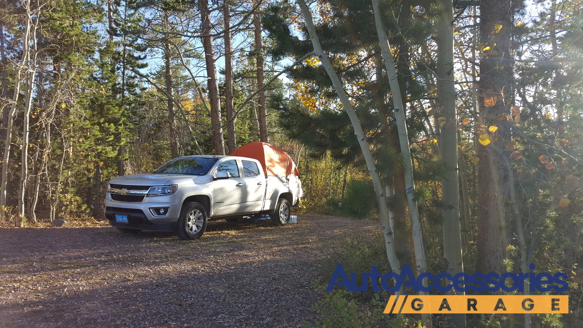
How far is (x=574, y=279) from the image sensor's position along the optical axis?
5.94 meters

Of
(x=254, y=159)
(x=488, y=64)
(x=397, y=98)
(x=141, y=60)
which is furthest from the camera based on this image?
(x=141, y=60)

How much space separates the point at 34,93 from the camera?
46.1 feet

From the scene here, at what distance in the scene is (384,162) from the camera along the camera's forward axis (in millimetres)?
4219

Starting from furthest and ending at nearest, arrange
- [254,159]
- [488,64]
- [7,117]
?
[7,117]
[254,159]
[488,64]

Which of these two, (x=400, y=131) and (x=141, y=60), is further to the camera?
(x=141, y=60)

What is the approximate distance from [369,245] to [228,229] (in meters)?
4.87

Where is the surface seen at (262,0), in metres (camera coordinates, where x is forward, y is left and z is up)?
(5.12, 0.37, 2.05)

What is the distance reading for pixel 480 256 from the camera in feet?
19.7

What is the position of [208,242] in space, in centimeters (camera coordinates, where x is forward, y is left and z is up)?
(880, 180, -170)

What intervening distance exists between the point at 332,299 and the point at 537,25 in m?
5.88

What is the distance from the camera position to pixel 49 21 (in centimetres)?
1412

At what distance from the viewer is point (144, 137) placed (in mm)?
25844

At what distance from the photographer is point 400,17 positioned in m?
5.06

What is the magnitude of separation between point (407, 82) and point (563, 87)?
280 cm

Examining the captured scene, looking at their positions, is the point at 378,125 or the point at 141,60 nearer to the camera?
the point at 378,125

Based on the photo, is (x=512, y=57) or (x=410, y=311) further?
(x=512, y=57)

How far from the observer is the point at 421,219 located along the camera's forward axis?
4.78 m

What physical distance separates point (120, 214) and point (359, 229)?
254 inches

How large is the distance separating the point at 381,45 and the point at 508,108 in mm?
1864

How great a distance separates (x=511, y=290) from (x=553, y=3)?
17.4ft

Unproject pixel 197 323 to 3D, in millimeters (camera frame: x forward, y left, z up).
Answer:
(4398, 1007, -1722)

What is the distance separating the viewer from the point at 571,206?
21.9ft
